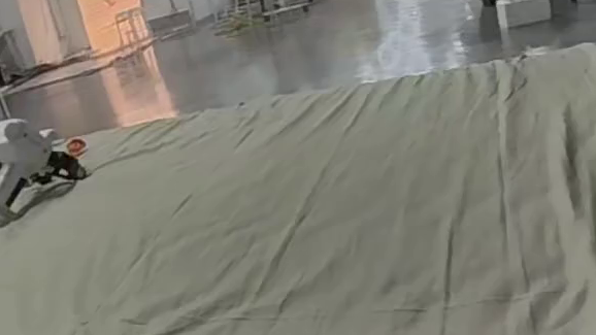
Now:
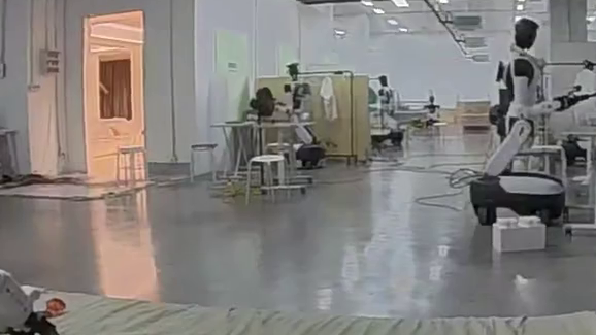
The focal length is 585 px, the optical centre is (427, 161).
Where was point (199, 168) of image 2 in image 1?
[199, 13]
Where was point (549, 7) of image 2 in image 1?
out of view
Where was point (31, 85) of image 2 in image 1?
out of view
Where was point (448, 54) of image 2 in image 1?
out of view
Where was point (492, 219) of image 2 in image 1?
out of view
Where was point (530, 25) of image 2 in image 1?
out of view
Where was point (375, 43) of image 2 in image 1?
out of view
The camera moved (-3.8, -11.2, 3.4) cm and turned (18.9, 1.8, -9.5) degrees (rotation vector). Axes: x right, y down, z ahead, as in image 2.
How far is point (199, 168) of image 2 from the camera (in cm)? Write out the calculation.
In image 1: (199, 13)
Lens distortion: too large to triangulate
Depth by eye ≈ 694.4 cm
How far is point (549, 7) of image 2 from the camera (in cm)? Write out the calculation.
In image 1: out of view, so can't triangulate
Depth by eye ≈ 737.6 cm
